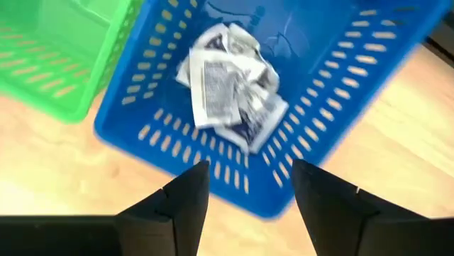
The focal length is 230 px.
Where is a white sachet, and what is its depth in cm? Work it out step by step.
Pixel: (224, 71)
Edge pixels: (227, 53), (227, 125)
Size in the image = 125 - 53 = 72 px
Physical size: about 4.8 cm
Distance = focal length * physical size / size in the image = 230 * 4.8 / 72 = 15.3 cm
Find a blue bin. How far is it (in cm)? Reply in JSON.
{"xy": [336, 43], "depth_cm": 14.9}
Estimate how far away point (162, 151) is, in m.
0.129
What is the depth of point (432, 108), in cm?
17.2
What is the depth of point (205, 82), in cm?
14.6
